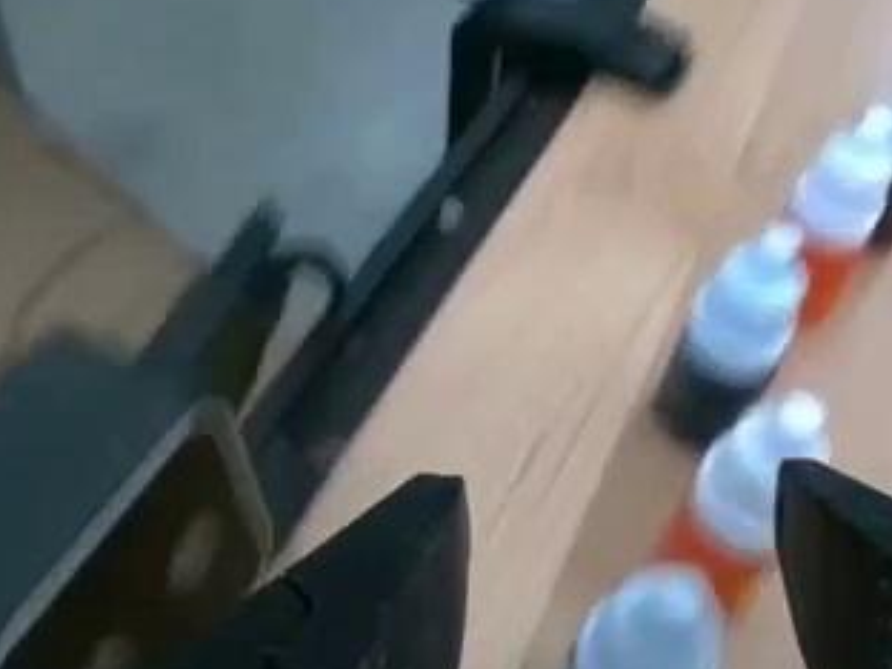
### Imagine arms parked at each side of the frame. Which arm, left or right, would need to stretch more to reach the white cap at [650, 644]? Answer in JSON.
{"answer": "left"}

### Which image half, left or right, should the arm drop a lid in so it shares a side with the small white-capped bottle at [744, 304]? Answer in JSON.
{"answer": "right"}

